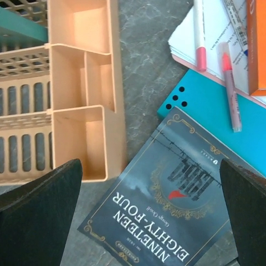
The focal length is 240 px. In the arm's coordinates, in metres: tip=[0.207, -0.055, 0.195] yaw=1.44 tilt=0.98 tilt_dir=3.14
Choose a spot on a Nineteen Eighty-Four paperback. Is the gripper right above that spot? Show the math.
Nineteen Eighty-Four paperback: at (158, 221)
Spot straight below the gripper: (173, 159)
Error right in the image ≈ -0.022 m
Error up in the image ≈ -0.081 m
Image right, in the arm's axes = (cos(yaw), sin(yaw)) = (cos(1.44), sin(1.44)) = (0.130, 0.991)
Image up, in the arm's axes = (-sin(yaw), cos(yaw)) = (-0.991, 0.130)
Move = error right * image right + error up * image up = -0.022 * (0.130, 0.991) + (-0.081) * (-0.991, 0.130) = (0.077, -0.032) m
Target = tip + move = (0.207, -0.055) + (0.077, -0.032) = (0.284, -0.087) m
Length of the move = sqrt(0.077^2 + (-0.032)^2) = 0.083 m
Lined up (within 0.02 m)? 0.083 >= 0.02, so no
